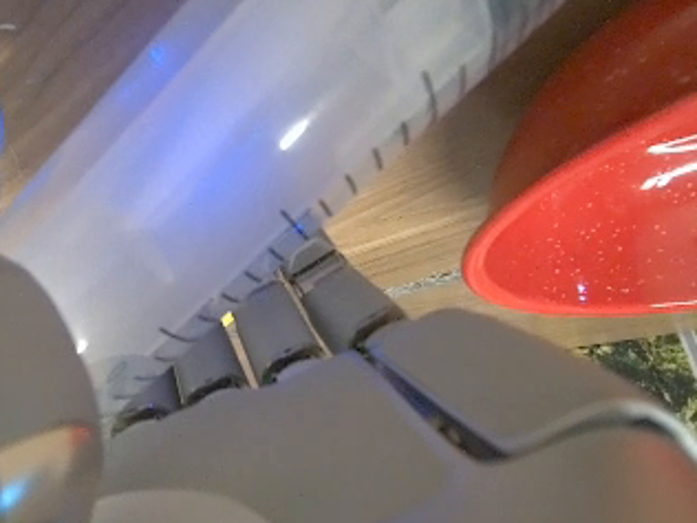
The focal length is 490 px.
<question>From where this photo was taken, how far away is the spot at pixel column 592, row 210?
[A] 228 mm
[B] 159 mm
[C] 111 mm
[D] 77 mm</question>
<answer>A</answer>
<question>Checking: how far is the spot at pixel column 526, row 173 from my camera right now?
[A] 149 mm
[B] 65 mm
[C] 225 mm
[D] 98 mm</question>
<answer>A</answer>
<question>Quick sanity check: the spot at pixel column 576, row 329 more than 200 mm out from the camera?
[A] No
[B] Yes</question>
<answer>B</answer>
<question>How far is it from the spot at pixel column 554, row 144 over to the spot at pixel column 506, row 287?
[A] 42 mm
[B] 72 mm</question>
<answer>B</answer>
